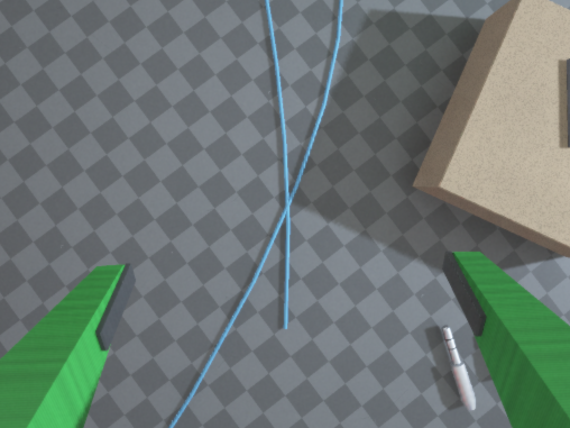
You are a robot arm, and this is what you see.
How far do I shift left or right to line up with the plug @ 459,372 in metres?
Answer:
From here, 0.137 m to the right.
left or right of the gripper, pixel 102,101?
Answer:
The answer is left.
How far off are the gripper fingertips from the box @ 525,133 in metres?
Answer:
About 0.253 m straight-line.
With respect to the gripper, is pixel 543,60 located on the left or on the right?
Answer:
For pixel 543,60, it's right.
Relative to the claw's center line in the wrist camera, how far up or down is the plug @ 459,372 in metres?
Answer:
0.226 m down in the tool frame.
